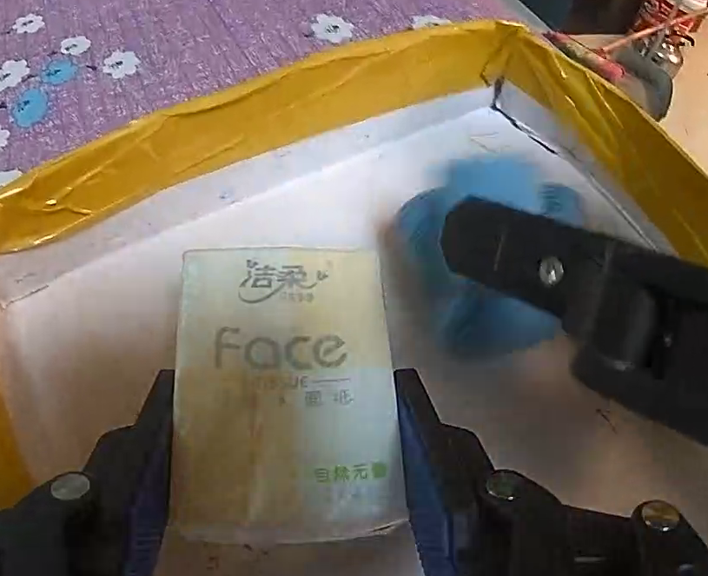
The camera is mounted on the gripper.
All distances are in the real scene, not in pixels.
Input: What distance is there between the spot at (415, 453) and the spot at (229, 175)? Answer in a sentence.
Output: The distance separating the spot at (415, 453) and the spot at (229, 175) is roughly 11.0 centimetres.
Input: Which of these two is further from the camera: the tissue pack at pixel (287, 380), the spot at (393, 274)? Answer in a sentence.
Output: Of the tissue pack at pixel (287, 380) and the spot at (393, 274), the one with the larger depth is the spot at (393, 274).
